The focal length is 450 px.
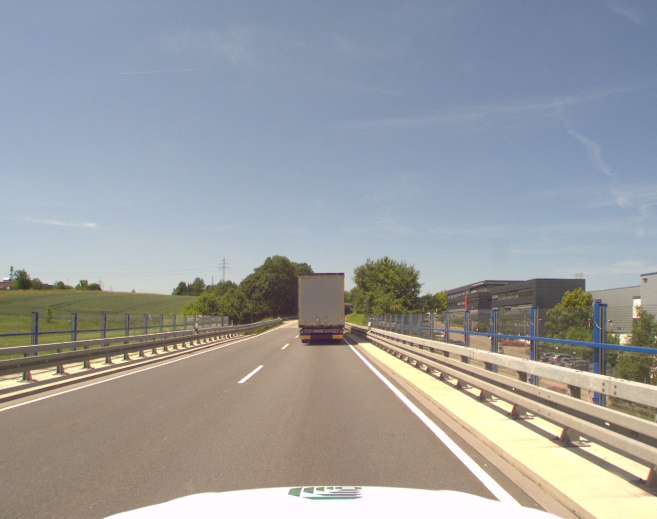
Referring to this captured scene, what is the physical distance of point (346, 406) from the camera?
7.46 m

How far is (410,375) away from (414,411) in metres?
3.97

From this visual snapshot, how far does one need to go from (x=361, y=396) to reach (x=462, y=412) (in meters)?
2.51

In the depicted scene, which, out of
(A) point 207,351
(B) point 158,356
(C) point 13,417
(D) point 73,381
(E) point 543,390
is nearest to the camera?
(E) point 543,390

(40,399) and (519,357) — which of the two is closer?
(519,357)

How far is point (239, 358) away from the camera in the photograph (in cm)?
1704

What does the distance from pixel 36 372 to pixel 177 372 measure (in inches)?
138

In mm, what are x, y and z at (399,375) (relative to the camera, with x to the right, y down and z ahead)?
(1774, 2917, 11263)

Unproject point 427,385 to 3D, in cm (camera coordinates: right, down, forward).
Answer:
(202, 254, 904)

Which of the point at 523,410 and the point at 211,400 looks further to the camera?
the point at 211,400

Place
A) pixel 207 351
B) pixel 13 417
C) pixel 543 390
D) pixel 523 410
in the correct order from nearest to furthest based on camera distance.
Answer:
pixel 543 390, pixel 523 410, pixel 13 417, pixel 207 351

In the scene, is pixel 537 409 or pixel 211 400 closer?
pixel 537 409

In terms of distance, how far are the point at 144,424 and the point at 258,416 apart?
5.43ft

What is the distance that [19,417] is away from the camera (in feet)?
21.8

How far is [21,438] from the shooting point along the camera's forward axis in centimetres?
545

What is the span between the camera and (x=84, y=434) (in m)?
5.74

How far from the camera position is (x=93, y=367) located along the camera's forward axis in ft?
42.7

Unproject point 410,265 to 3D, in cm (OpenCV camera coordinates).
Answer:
(1039, 89, 5881)

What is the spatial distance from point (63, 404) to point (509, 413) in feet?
24.2

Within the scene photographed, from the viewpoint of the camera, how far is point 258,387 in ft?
31.1

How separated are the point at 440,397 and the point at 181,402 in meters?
4.64

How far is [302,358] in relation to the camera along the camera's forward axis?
55.6 ft

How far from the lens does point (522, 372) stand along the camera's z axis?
20.7 feet
